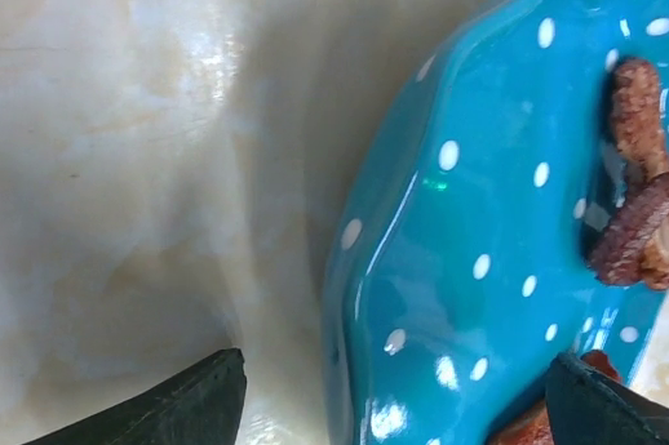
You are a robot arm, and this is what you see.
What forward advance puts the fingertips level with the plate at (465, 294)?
I'd say 24 millimetres.
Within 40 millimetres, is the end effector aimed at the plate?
Yes
